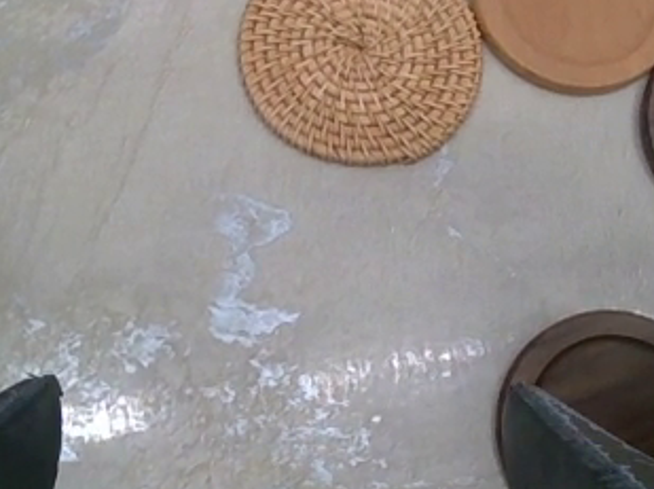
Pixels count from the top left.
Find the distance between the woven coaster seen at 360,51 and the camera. 0.337 m
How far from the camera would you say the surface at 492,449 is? 0.307 m
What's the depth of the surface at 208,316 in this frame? 0.313 m
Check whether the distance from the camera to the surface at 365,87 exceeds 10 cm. yes
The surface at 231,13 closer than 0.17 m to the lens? no
